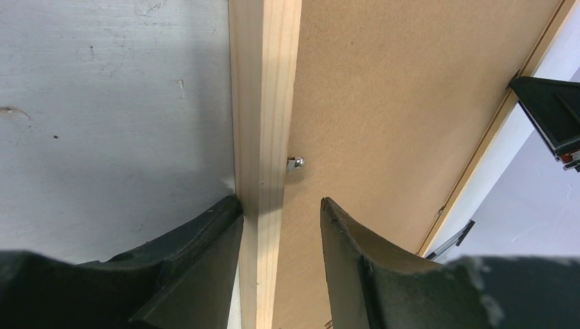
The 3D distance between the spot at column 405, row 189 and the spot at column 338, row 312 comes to 221 mm.
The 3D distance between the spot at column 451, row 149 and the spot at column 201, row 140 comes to 282 mm.
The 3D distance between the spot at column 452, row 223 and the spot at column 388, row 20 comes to 588 mm.
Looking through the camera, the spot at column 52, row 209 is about 97 mm away.
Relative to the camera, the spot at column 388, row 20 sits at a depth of 140 mm.
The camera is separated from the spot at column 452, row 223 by 614 mm.
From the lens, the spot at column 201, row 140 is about 119 mm away.
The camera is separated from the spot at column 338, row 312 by 91 mm.
